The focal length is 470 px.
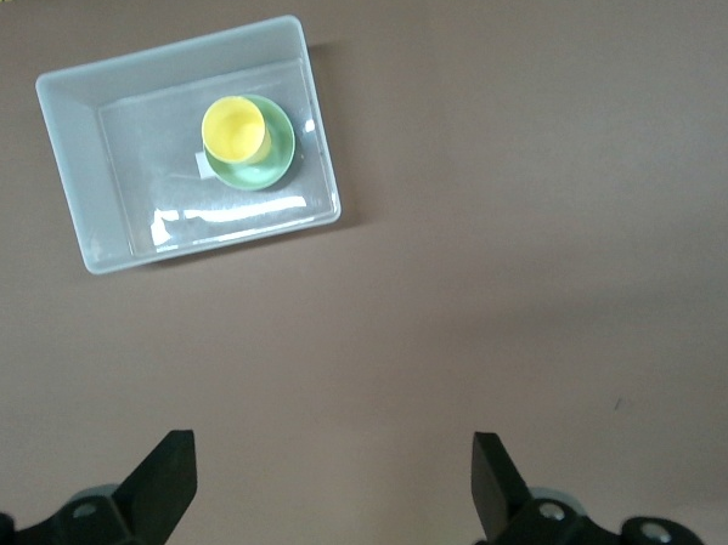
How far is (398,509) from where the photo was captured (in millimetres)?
692

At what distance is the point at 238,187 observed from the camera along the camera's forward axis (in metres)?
0.62

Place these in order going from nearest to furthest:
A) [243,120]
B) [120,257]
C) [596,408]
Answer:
[243,120] < [120,257] < [596,408]

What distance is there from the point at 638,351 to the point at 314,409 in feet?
1.56

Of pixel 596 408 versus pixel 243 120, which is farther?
pixel 596 408

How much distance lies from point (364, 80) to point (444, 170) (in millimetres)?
164

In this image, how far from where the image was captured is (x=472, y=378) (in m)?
0.68

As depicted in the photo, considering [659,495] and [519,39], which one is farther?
[659,495]

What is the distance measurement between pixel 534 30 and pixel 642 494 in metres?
0.68

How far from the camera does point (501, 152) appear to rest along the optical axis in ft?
2.13

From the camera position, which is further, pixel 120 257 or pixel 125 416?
pixel 125 416

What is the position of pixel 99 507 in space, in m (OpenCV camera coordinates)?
(-0.060, 0.053, 0.104)

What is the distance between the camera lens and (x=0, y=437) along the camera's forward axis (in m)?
0.69

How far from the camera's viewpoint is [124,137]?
25.72 inches

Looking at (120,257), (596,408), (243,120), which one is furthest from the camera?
(596,408)

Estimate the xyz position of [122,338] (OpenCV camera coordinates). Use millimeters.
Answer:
(-350, 95, 675)

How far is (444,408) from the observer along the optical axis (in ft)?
2.23

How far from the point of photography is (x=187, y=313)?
67.1 centimetres

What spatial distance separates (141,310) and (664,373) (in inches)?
29.84

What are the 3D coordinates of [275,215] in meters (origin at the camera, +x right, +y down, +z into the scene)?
(-0.124, -0.080, 0.661)

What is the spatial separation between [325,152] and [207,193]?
7.59 inches

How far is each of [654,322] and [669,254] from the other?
9.8 cm

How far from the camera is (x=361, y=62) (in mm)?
643
